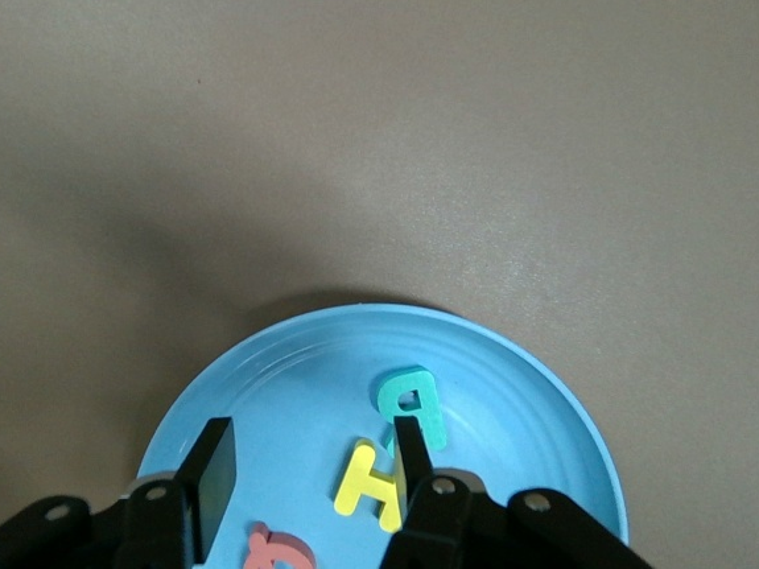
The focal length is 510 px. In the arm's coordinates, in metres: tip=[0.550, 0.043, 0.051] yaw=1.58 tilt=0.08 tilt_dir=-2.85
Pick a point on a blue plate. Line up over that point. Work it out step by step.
Blue plate: pixel (296, 387)
Spot straight below the gripper: (322, 392)
Offset right in the image ~ -0.011 m
Offset up in the image ~ 0.002 m
Image right, in the arm's axes = (cos(yaw), sin(yaw)) = (cos(1.58), sin(1.58)) = (-0.009, 1.000)
Image up, in the arm's axes = (-sin(yaw), cos(yaw)) = (-1.000, -0.009)
Move = offset right * image right + offset up * image up = -0.011 * (-0.009, 1.000) + 0.002 * (-1.000, -0.009) = (-0.002, -0.011) m
Target = tip + move = (0.550, 0.043) + (-0.002, -0.011) = (0.548, 0.032) m
Length of the move = sqrt((-0.002)**2 + (-0.011)**2) = 0.011 m
Lined up before the move (within 0.02 m)? 0.011 < 0.02, so yes
